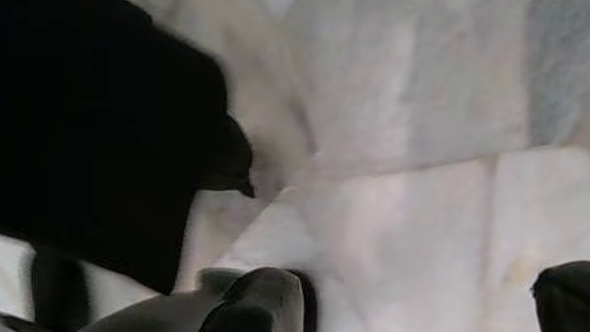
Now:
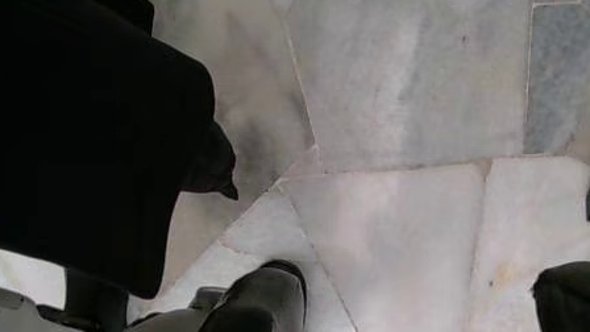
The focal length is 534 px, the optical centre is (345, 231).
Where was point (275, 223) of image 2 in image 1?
[283, 233]
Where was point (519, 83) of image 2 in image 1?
[520, 76]
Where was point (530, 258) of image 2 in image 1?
[544, 252]
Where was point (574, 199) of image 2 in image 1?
[585, 189]
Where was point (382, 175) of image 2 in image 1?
[388, 178]
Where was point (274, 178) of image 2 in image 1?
[279, 188]
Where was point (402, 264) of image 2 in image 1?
[414, 266]
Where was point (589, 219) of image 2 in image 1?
out of view
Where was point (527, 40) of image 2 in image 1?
[524, 33]
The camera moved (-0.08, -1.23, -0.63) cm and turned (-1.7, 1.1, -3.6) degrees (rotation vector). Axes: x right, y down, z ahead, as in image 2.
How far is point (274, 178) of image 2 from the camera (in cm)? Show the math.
In image 1: (279, 188)
Lens distortion: small
Corrected for the turn = (279, 188) rotated by (1.7, -1.1, 3.6) degrees = (272, 167)
Parallax in y = 167 - 178 = -11 px
Pixels from centre = 167 - 231 = -64 px
Depth = (focal length * move down - pixels from centre * move ahead) / parallax = (534 * (-1.23) - (-64) * (-0.63)) / (-11) = (-656.82 - 40.32) / (-11) = -697.14 / (-11) = 63.4 cm
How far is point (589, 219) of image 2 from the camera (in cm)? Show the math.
In image 1: out of view, so can't triangulate
Estimated depth ~ 60.3 cm
